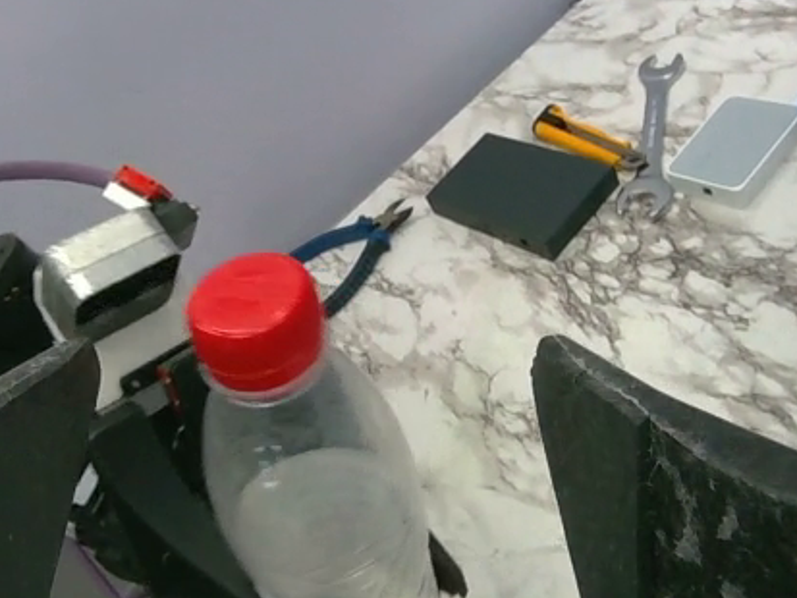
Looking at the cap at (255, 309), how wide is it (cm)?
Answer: Probably around 3.0 centimetres.
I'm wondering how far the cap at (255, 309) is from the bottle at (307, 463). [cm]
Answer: Best guess: 4.7 centimetres.
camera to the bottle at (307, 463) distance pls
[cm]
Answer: Depth: 19.1 centimetres.
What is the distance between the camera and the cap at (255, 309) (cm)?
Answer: Roughly 16.8 centimetres.
